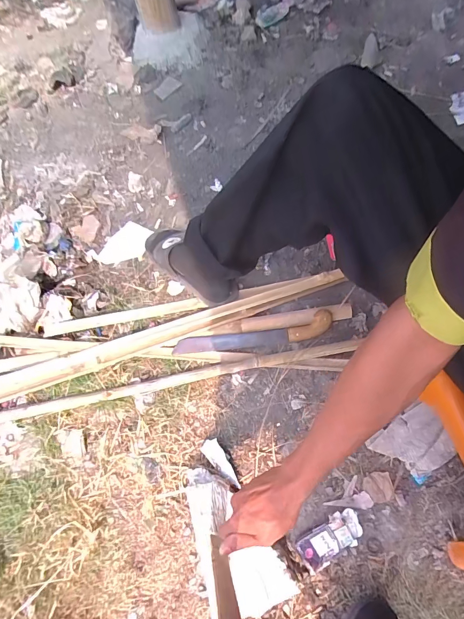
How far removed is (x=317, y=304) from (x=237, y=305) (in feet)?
0.581

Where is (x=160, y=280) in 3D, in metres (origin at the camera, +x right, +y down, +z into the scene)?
(-0.160, -0.063, 0.818)

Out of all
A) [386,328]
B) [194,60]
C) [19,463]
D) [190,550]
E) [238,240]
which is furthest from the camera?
[194,60]

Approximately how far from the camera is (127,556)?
1.931 ft

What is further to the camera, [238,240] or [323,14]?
[323,14]

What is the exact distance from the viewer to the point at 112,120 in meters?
1.089

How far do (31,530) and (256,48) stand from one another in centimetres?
140.8

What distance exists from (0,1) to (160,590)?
2.204 metres

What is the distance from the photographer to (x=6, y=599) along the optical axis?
0.569 meters

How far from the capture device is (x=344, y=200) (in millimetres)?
366

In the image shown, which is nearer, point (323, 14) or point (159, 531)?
point (159, 531)

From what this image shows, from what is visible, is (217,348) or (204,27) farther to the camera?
(204,27)

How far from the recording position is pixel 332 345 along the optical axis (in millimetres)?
673

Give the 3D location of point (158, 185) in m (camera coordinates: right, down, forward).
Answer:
(-0.187, -0.317, 0.952)

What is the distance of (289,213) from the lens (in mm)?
414

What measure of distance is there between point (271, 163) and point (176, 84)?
90.7cm

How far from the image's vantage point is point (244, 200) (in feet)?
1.500

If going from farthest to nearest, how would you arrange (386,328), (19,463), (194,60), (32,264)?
1. (194,60)
2. (32,264)
3. (19,463)
4. (386,328)

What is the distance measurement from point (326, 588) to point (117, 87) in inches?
54.04

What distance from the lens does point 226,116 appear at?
40.07 inches

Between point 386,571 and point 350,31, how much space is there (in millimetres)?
1441

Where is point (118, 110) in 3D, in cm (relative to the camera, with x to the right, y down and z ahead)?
(-32.6, -57.5, 110.0)

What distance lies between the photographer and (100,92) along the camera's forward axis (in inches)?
46.24
